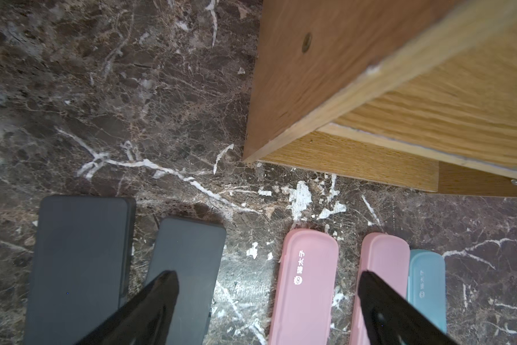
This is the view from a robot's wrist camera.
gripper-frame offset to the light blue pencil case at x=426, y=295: 238mm right / 198mm down / 118mm forward
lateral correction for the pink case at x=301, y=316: 41mm right
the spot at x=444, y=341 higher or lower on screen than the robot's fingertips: lower
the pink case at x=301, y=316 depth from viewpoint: 236mm
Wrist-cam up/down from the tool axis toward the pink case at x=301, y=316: down
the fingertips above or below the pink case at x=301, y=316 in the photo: above
